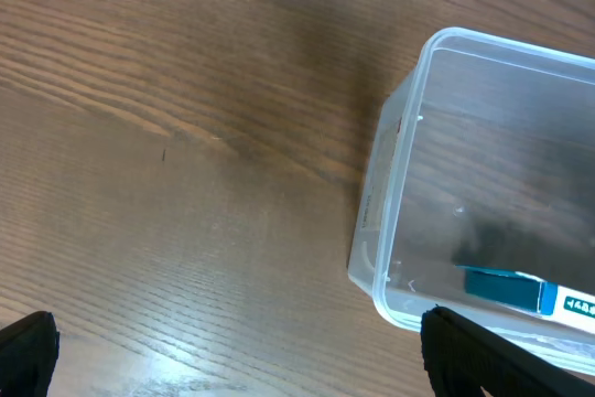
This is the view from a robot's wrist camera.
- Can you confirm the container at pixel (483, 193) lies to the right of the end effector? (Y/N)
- Y
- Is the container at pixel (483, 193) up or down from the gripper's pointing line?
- down
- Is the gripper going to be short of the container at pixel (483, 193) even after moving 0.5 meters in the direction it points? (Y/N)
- N
